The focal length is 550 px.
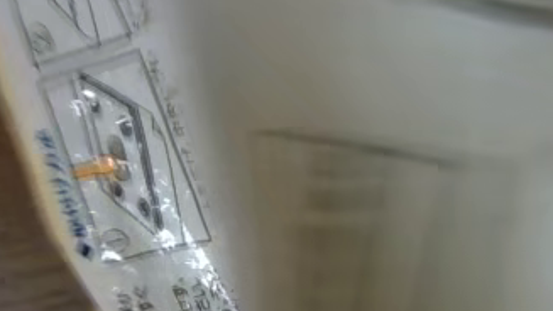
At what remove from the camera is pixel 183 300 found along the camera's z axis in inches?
4.64

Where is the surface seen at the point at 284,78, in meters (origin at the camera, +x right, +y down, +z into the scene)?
(0.002, -0.015, 0.112)

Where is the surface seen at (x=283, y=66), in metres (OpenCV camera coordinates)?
(0.002, -0.017, 0.112)

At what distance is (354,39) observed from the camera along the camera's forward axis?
0.111 metres

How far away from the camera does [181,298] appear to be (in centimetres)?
11.8

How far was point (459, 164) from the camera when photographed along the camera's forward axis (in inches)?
4.45

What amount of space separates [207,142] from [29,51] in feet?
0.122

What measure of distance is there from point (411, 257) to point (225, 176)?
0.143 feet

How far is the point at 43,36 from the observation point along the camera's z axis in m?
0.111

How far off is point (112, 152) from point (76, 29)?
2.4cm

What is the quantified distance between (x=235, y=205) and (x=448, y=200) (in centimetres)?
4.5

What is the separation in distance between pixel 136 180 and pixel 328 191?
39 mm

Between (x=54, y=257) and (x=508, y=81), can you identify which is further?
(x=54, y=257)

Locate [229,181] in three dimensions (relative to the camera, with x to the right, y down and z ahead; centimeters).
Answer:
(-1.0, 0.6, 11.5)

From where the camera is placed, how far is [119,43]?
111 mm

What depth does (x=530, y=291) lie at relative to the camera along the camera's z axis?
116 mm

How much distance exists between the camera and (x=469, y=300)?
118mm

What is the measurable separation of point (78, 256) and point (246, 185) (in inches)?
1.51

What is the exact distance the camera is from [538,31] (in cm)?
10.8
